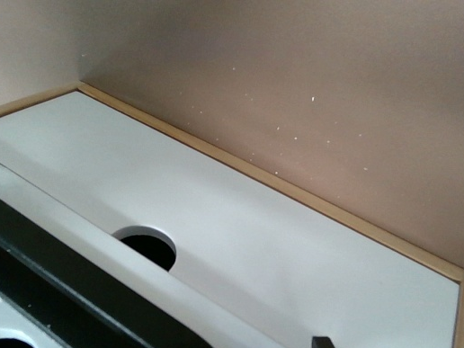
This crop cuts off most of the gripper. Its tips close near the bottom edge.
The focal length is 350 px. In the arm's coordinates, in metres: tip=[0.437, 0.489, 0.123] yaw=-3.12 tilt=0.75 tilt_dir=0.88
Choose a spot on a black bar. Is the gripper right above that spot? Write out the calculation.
Black bar: pixel (80, 297)
Where the gripper would land: (307, 209)
Offset right in the picture ≈ -0.034 m
Offset up in the picture ≈ 0.047 m (measured parallel to the ground, though from here the point appears below the landing spot)
Picture right, in the arm's axes = (cos(yaw), sin(yaw)) = (cos(-3.12), sin(-3.12)) = (-1.000, -0.022)
Picture up, in the arm's axes = (-sin(yaw), cos(yaw)) = (0.022, -1.000)
Move = offset right × picture right + offset up × picture up = -0.034 × (-1.000, -0.022) + 0.047 × (0.022, -1.000) = (0.035, -0.046) m
New position = tip + move = (0.437, 0.489) + (0.035, -0.046) = (0.472, 0.443) m
Length of the move = √(0.035² + (-0.046)²) = 0.058 m
Lined up (within 0.02 m)? 0.058 ≥ 0.02, so no
